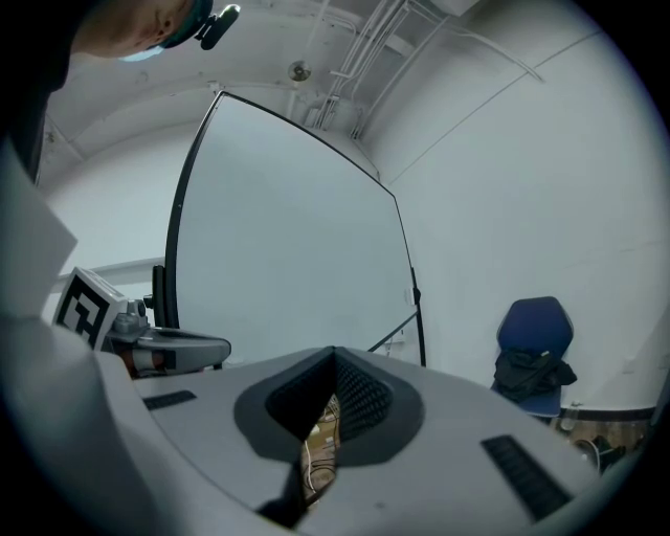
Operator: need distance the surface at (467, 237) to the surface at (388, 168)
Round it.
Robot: 117 cm
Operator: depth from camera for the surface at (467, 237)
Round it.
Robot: 98 cm
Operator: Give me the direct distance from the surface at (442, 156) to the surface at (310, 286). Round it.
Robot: 151 cm
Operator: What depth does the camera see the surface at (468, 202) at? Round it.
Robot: 93 cm
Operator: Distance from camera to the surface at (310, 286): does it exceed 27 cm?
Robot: yes
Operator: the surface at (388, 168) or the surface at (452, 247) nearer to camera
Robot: the surface at (452, 247)
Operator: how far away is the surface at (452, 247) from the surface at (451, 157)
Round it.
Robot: 74 cm
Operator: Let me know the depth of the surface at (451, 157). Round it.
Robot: 96 cm
